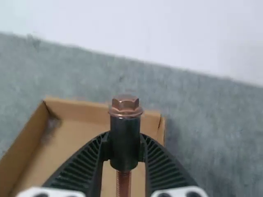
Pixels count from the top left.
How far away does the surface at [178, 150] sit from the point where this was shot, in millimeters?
around 229 millimeters
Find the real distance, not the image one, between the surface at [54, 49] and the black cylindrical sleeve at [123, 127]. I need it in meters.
around 0.340 meters
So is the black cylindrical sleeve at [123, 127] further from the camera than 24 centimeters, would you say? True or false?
false
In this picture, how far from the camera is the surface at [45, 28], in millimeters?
around 367 millimeters
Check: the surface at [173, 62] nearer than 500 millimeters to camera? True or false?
true
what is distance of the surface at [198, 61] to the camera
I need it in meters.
around 0.309 meters
